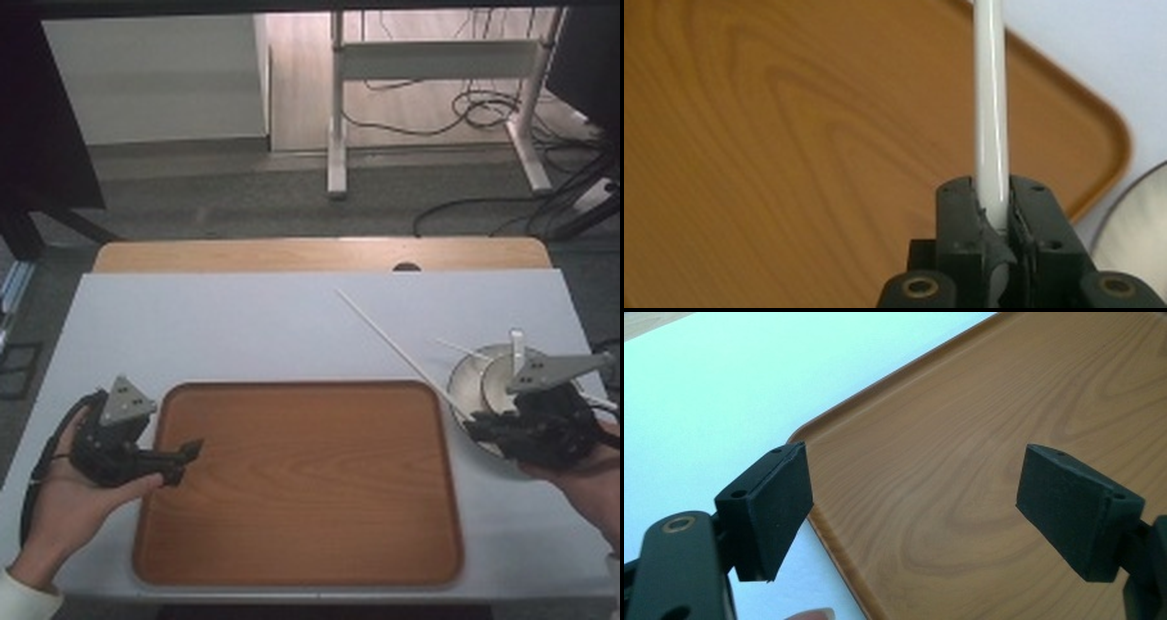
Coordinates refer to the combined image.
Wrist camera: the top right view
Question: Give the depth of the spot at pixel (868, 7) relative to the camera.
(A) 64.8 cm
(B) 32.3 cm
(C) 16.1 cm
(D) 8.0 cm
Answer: B

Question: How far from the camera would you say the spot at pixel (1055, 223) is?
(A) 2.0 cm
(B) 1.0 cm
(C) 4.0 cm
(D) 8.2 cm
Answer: D

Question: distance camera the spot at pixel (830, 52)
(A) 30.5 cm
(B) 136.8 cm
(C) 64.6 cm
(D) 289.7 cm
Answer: A

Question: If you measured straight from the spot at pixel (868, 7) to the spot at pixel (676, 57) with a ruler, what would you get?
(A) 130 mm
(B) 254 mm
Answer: A

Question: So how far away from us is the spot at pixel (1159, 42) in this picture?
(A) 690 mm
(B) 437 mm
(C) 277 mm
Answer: C

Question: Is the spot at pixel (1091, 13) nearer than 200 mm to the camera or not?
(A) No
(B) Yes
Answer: A

